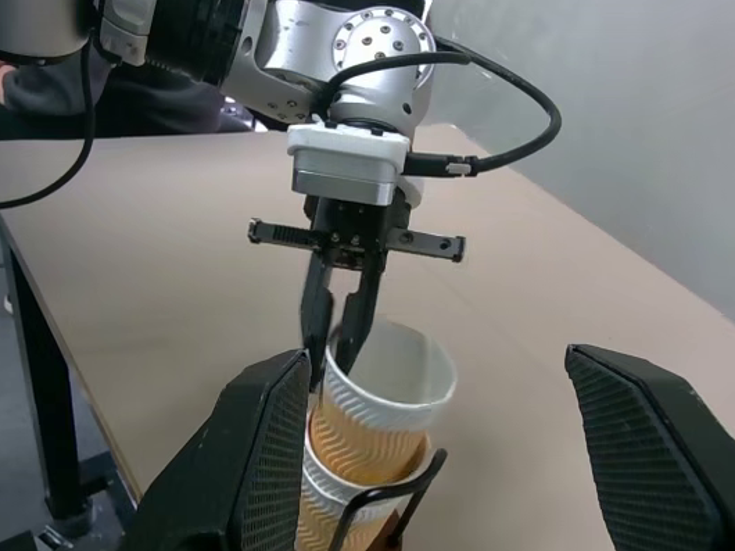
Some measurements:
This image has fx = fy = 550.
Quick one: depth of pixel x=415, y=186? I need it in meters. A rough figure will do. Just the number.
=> 0.29
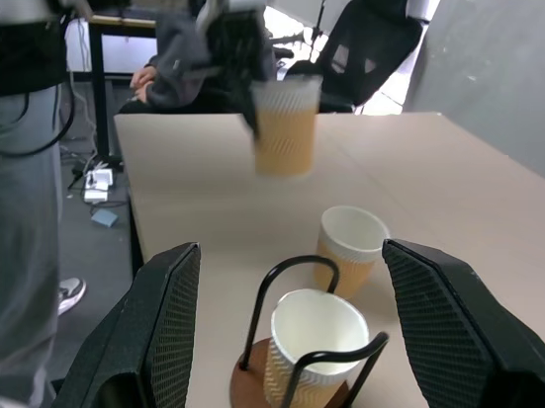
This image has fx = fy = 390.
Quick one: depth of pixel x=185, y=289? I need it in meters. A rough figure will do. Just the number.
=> 0.09
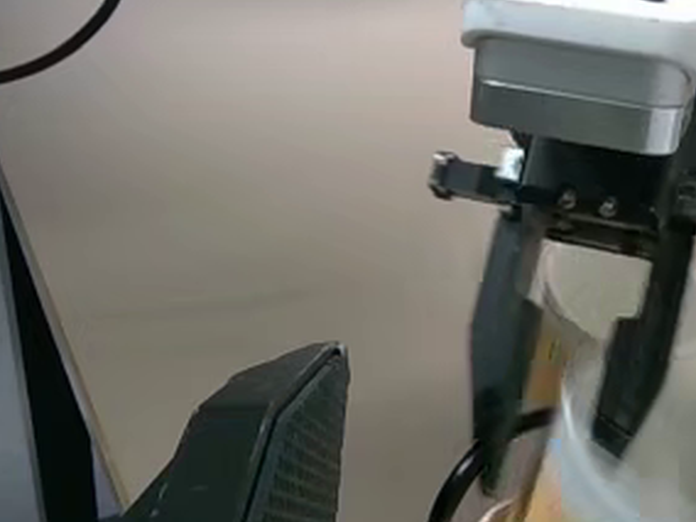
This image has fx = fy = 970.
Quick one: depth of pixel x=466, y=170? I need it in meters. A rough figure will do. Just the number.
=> 0.26
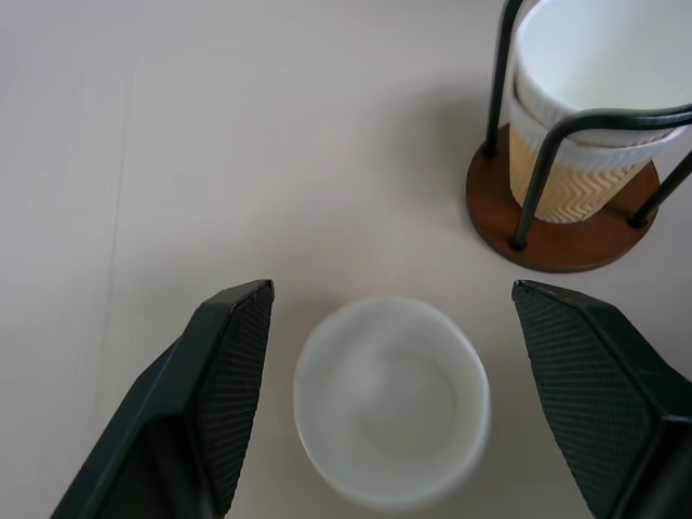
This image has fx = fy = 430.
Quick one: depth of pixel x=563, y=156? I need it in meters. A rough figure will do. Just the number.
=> 0.18
